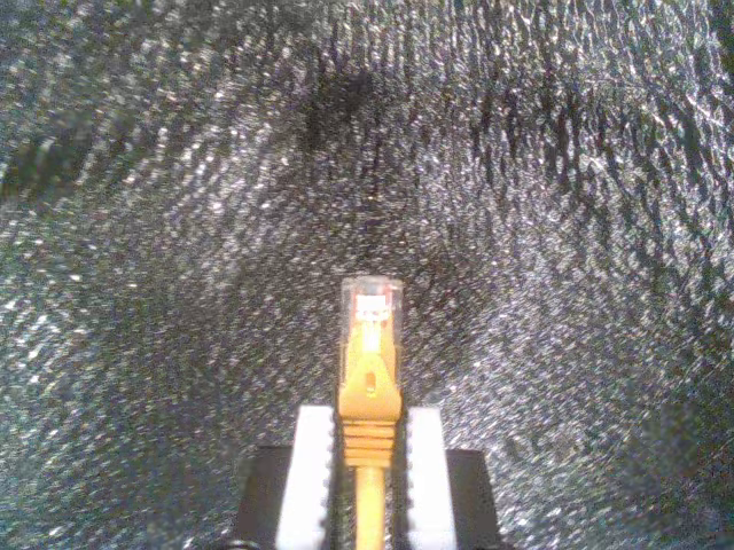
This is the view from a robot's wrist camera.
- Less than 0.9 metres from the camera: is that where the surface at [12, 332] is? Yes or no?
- yes
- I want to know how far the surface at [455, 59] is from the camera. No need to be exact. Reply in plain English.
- Looks like 0.35 metres.
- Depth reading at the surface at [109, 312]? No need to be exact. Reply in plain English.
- Close to 0.36 metres.
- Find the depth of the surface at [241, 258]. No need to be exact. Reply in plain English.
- 0.36 metres, roughly.
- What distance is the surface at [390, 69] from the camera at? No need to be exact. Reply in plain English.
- Roughly 0.35 metres from the viewpoint.
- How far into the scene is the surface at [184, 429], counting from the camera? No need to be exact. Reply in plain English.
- About 0.36 metres from the camera.
